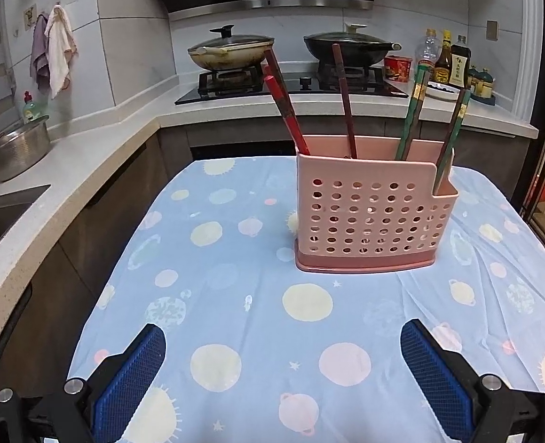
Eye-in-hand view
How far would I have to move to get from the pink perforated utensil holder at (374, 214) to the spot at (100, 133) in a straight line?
789 millimeters
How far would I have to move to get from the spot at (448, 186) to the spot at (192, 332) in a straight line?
332 millimeters
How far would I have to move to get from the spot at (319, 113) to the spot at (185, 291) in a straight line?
626 millimeters
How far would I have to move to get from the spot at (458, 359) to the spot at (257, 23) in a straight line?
1371 millimeters
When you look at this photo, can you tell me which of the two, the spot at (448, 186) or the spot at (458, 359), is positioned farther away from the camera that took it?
The spot at (448, 186)
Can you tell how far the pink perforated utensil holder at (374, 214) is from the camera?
283 millimeters
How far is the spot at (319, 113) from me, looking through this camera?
760 millimeters
